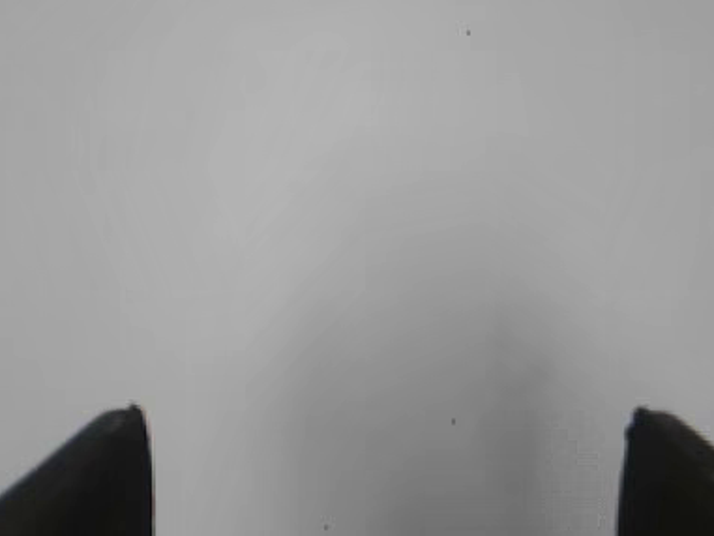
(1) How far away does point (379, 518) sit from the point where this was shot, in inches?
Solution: 13.9 in
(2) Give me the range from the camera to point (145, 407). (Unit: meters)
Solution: 0.353 m
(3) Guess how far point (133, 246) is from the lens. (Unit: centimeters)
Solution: 35.1 cm
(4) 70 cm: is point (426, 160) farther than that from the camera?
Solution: no
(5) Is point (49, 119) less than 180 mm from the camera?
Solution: no
